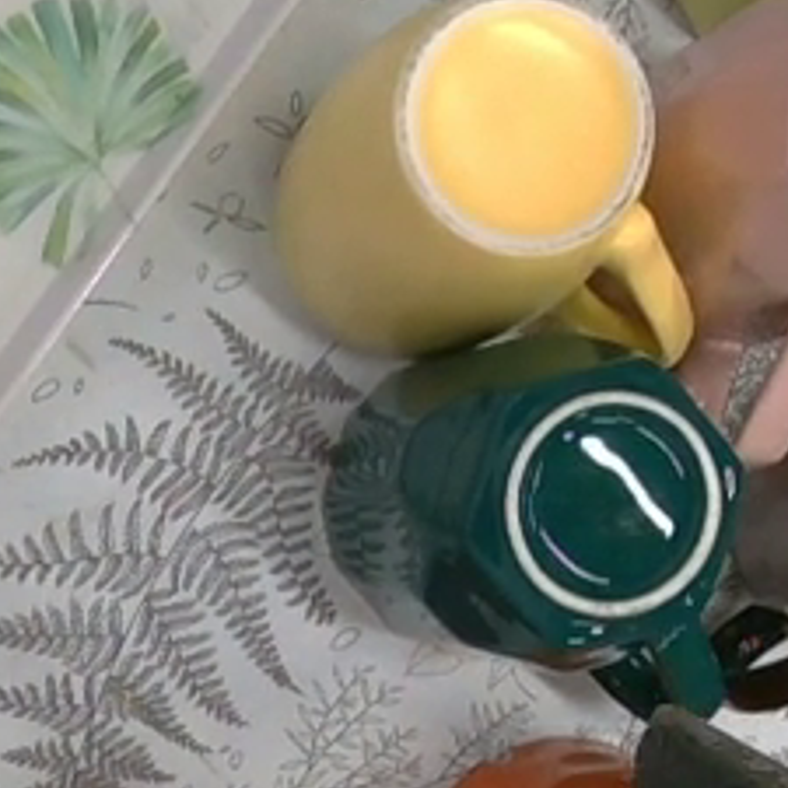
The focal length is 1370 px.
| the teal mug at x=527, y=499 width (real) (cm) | 7.0 |
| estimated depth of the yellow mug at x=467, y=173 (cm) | 28.5 |
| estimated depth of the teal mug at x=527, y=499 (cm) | 27.9 |
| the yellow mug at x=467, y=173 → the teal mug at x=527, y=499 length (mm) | 70 |
